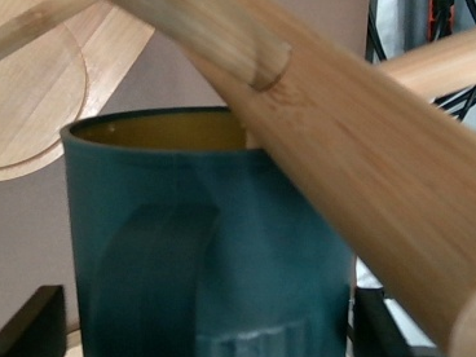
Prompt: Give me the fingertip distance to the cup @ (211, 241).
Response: 7.3cm

